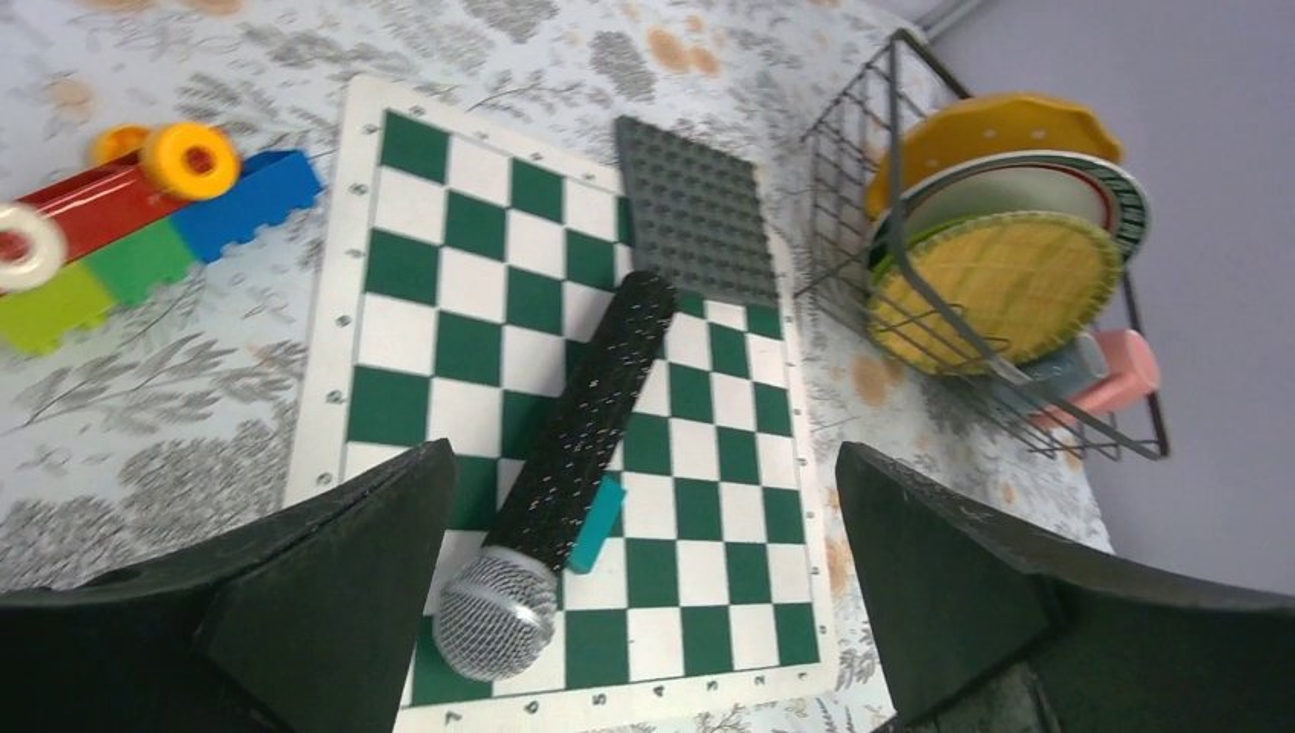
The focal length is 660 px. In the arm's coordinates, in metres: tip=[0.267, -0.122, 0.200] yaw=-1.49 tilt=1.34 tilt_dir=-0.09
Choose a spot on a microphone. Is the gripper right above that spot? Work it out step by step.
Microphone: pixel (492, 625)
Where the gripper would land: (399, 553)
Gap right in the image ≈ 0.028 m
Gap up in the image ≈ -0.031 m
Image right, in the arm's axes = (cos(yaw), sin(yaw)) = (cos(-1.49), sin(-1.49)) = (0.081, -0.997)
Image up, in the arm's axes = (-sin(yaw), cos(yaw)) = (0.997, 0.081)
Move = gap right × image right + gap up × image up = 0.028 × (0.081, -0.997) + (-0.031) × (0.997, 0.081) = (-0.029, -0.030) m
Target = tip + move = (0.267, -0.122) + (-0.029, -0.030) = (0.238, -0.152) m
Length of the move = √((-0.029)² + (-0.030)²) = 0.042 m
Lined up (within 0.02 m)? 0.042 ≥ 0.02, so no
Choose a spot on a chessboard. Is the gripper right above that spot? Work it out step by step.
Chessboard: pixel (478, 245)
Where the gripper would land: (399, 553)
Gap right in the image ≈ 0.017 m
Gap up in the image ≈ 0.167 m
Image right, in the arm's axes = (cos(yaw), sin(yaw)) = (cos(-1.49), sin(-1.49)) = (0.081, -0.997)
Image up, in the arm's axes = (-sin(yaw), cos(yaw)) = (0.997, 0.081)
Move = gap right × image right + gap up × image up = 0.017 × (0.081, -0.997) + 0.167 × (0.997, 0.081) = (0.168, -0.003) m
Target = tip + move = (0.267, -0.122) + (0.168, -0.003) = (0.435, -0.125) m
Length of the move = √(0.168² + (-0.003)²) = 0.168 m
Lined up (within 0.02 m)? 0.168 ≥ 0.02, so no
